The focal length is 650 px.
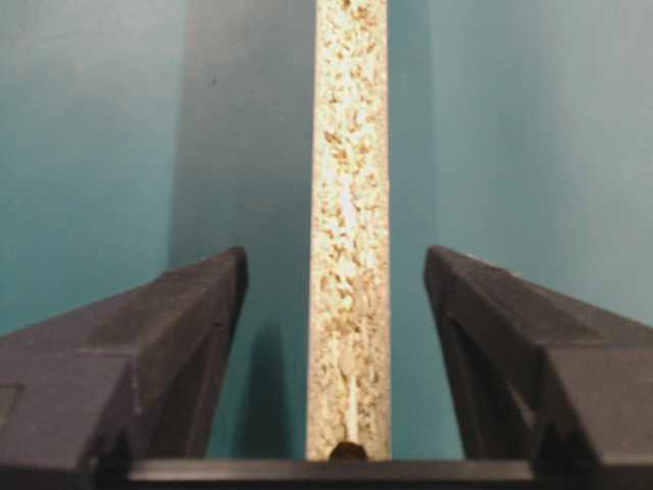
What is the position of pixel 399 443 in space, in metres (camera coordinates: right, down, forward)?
(0.022, 0.052, 0.167)

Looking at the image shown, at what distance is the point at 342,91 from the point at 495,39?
0.08 m

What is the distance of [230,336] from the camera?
5.90 inches

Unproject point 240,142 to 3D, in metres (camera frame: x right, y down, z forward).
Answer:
(-0.021, -0.028, 0.187)

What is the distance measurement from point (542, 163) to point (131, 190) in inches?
4.60

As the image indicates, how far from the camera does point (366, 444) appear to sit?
0.12 m

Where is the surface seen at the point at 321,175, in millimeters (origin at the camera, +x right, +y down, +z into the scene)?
(1, -13, 132)

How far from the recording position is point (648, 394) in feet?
0.29

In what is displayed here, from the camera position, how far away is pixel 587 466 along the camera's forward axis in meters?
0.08

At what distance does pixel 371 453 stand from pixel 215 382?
0.04 m

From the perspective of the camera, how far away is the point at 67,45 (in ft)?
0.64

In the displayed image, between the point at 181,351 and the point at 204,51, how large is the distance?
11.5 cm

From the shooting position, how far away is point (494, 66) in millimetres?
191

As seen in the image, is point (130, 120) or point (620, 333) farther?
point (130, 120)

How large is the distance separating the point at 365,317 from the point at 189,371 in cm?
3.9

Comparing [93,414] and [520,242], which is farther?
[520,242]

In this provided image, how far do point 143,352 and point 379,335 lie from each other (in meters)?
0.05

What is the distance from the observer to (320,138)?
13.4 centimetres

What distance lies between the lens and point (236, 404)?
17.0 cm

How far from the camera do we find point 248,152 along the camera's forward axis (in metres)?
0.19

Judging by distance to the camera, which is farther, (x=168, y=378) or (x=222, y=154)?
(x=222, y=154)
